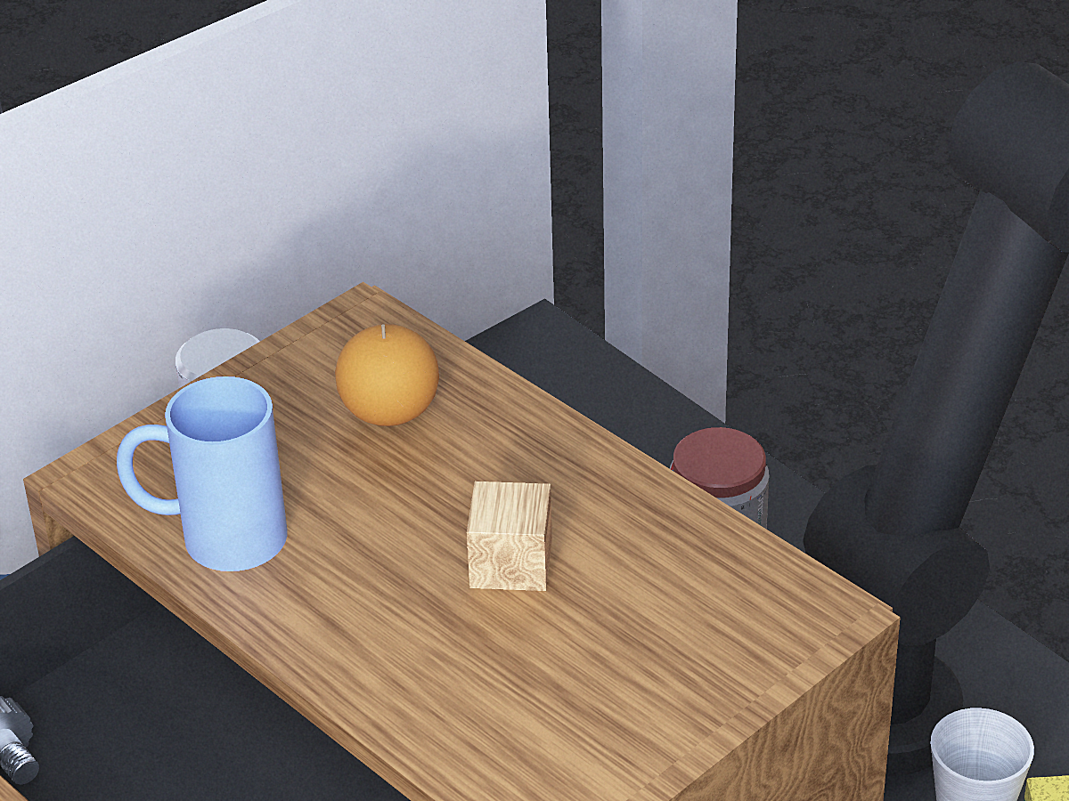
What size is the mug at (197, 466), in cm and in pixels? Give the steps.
Real size ≈ 11.8 cm
Edge pixels: (188, 385), (210, 567)
Apparent size = sqrt((210 - 188)^2 + (567 - 385)^2) = 183 px
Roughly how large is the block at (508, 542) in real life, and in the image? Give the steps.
Real size ≈ 6.6 cm
Edge pixels: (507, 588), (511, 482)
Apparent size = sqrt((511 - 507)^2 + (588 - 482)^2) = 106 px
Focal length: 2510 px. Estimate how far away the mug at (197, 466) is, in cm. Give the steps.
Distance = focal length * real size / apparent size = 2510 * 11.8 / 183 = 161.8 cm
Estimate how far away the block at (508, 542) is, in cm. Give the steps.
Distance = focal length * real size / apparent size = 2510 * 6.6 / 106 = 156.3 cm
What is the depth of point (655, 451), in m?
2.341
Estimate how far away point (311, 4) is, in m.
2.129
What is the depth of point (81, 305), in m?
2.123
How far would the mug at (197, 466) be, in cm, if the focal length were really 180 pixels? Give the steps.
Distance = focal length * real size / apparent size = 180 * 11.8 / 183 = 11.6 cm
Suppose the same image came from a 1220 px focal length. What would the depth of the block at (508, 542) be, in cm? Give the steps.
Distance = focal length * real size / apparent size = 1220 * 6.6 / 106 = 76.0 cm
